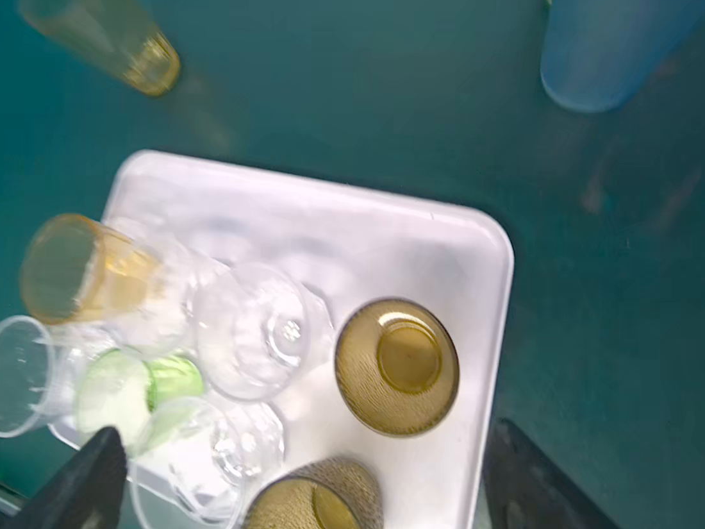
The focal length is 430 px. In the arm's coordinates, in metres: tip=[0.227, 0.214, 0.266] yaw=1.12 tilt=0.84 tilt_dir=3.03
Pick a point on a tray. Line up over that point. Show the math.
Tray: at (365, 245)
Where the gripper would land: (410, 377)
Error right in the picture ~ -0.028 m
Error up in the picture ~ 0.097 m
Picture right, in the arm's axes = (cos(yaw), sin(yaw)) = (cos(1.12), sin(1.12)) = (0.436, 0.900)
Picture up, in the arm's axes = (-sin(yaw), cos(yaw)) = (-0.900, 0.436)
Move = error right * picture right + error up * picture up = -0.028 * (0.436, 0.900) + 0.097 * (-0.900, 0.436) = (-0.100, 0.017) m
Goal = tip + move = (0.227, 0.214) + (-0.100, 0.017) = (0.127, 0.231) m
Length of the move = sqrt((-0.100)**2 + 0.017**2) = 0.101 m
Lined up before the move (within 0.02 m)? 0.101 >= 0.02, so no
